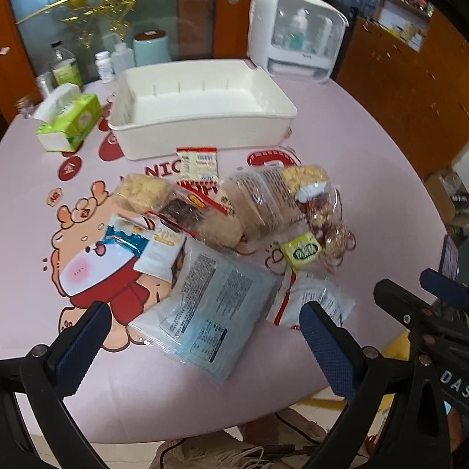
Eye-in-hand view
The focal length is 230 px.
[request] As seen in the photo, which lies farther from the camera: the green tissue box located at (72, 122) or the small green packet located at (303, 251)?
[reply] green tissue box
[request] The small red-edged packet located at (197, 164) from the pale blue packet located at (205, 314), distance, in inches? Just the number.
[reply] 9.3
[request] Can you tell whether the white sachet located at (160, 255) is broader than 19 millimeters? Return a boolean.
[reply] true
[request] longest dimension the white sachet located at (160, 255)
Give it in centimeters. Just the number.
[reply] 6.7
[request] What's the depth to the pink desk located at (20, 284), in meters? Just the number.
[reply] 0.286
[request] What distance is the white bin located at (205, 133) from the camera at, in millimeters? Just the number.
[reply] 345
